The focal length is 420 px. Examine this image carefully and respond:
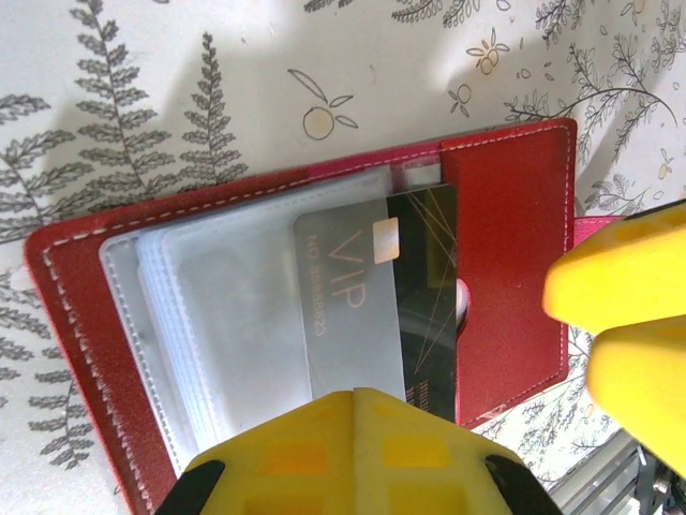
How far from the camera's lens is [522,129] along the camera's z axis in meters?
0.14

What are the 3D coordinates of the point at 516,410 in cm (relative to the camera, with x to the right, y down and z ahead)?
(7.7, 6.9, 18.8)

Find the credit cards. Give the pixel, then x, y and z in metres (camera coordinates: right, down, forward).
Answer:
(427, 311), at (0.023, 0.015, 0.121)

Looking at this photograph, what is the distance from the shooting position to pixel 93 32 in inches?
2.92

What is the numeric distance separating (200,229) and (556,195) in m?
0.13

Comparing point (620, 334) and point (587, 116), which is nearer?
point (620, 334)

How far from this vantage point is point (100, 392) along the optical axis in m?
0.08

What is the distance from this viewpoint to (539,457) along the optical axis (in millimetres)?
212

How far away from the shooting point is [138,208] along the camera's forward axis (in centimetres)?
8.3

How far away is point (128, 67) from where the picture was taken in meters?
0.08

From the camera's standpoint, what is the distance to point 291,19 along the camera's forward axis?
93mm

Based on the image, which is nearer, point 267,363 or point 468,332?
point 267,363

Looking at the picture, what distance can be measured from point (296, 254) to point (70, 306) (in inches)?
1.77

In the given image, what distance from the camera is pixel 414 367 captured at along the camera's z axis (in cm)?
12.3

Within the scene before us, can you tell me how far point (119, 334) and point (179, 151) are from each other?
39mm

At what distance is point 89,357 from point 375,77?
0.09 m

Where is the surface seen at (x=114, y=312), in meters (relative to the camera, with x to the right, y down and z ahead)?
(-0.046, 0.011, 0.083)

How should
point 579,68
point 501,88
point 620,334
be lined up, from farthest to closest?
point 579,68 > point 501,88 > point 620,334
